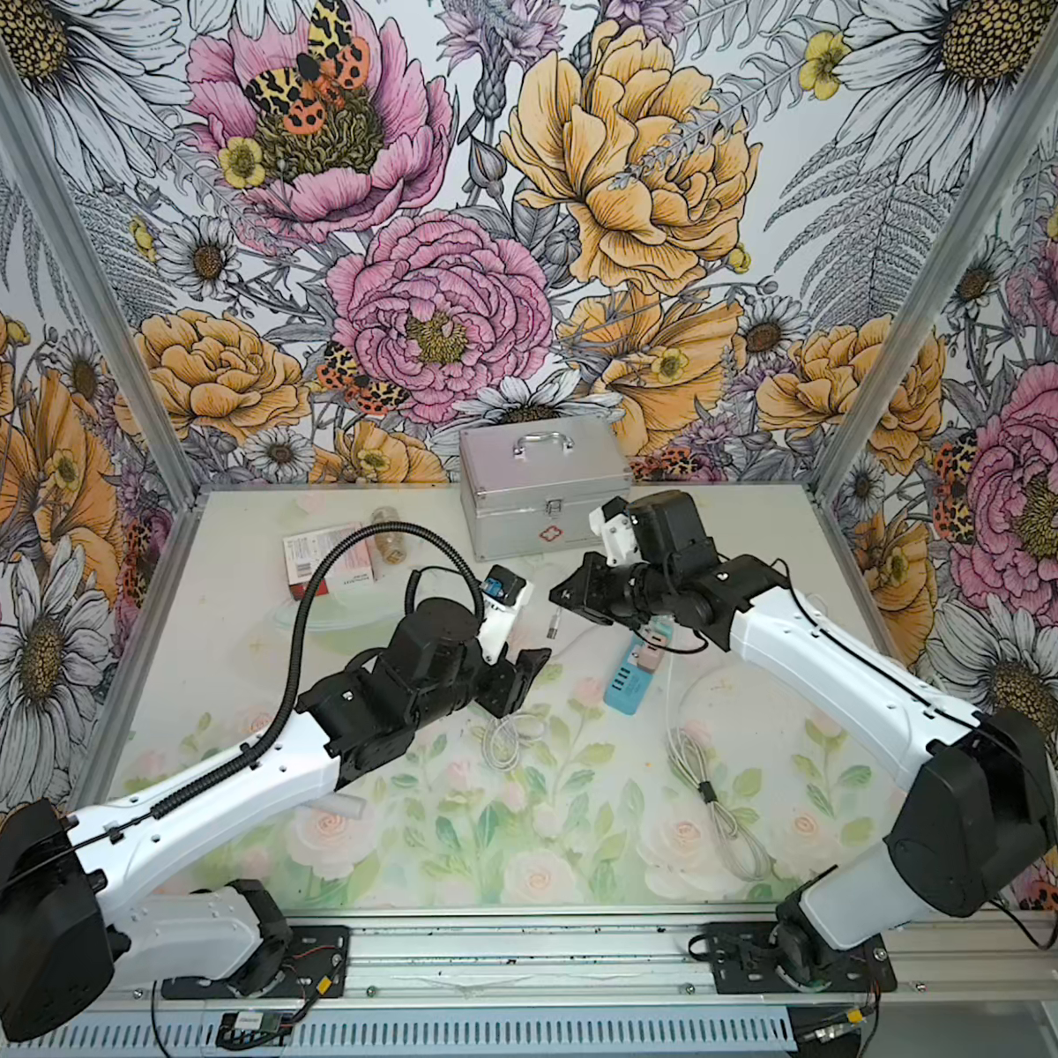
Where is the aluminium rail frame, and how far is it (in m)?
(483, 989), 0.743 m
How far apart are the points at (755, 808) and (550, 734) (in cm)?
27.7
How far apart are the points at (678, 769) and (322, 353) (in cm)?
80.9
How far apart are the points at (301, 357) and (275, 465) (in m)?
0.252
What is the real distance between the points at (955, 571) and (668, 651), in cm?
54.5
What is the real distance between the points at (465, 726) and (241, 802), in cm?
48.9
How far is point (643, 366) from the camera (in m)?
1.080
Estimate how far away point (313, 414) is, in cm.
115.3
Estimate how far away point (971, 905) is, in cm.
44.0
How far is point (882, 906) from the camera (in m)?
0.556
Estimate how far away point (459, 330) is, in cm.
103.0
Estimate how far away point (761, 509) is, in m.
1.225
